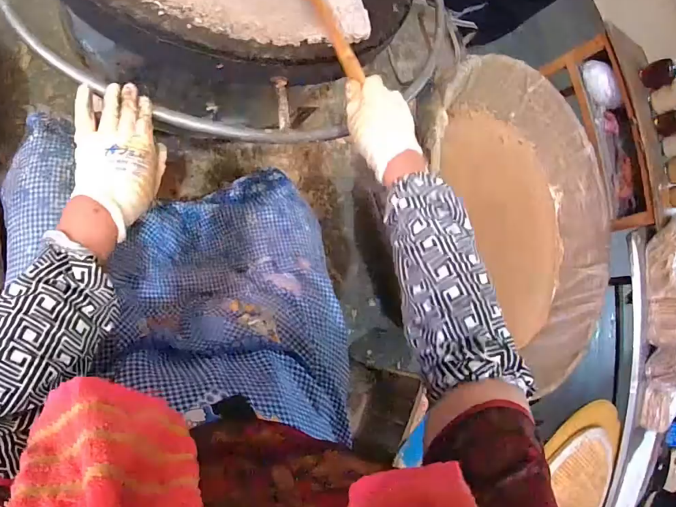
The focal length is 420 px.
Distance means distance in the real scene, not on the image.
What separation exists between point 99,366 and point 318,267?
332 mm

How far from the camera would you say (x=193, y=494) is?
0.20 metres

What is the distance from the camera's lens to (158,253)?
0.53 meters

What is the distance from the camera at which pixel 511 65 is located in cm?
90.7

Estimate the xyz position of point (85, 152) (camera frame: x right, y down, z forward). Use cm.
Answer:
(-24.7, -9.9, 35.0)

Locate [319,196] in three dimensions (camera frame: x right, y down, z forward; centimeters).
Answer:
(-4.9, -14.8, 109.4)

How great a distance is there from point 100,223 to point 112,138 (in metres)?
0.09

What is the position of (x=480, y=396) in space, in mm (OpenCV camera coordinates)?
(124, 117, 318)

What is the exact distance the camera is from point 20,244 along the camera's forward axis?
0.37m

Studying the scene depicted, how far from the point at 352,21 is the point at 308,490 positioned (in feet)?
1.75

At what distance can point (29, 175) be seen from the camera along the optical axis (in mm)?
370

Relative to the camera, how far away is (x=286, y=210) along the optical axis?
0.63 metres

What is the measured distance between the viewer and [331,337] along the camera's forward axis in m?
0.55

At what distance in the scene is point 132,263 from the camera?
50.6cm

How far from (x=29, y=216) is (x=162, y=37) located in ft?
0.86

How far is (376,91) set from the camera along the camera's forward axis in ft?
1.52

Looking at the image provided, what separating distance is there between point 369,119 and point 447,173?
22.26 inches

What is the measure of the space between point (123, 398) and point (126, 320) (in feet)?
0.67
